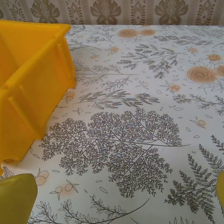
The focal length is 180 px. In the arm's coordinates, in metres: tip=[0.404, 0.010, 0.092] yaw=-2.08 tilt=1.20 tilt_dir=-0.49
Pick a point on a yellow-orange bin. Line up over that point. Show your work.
Yellow-orange bin: pixel (16, 84)
Spot straight below the gripper: (131, 220)
Offset right in the image ≈ -0.093 m
Offset up in the image ≈ 0.088 m
Image right, in the arm's axes = (cos(yaw), sin(yaw)) = (cos(-2.08), sin(-2.08)) = (-0.487, -0.873)
Image up, in the arm's axes = (-sin(yaw), cos(yaw)) = (0.873, -0.487)
Move = offset right × image right + offset up × image up = -0.093 × (-0.487, -0.873) + 0.088 × (0.873, -0.487) = (0.122, 0.038) m
New position = tip + move = (0.404, 0.010) + (0.122, 0.038) = (0.526, 0.048) m
Distance to move = √(0.122² + 0.038²) = 0.128 m
Lined up before the move (within 0.02 m)? 0.128 ≥ 0.02, so no
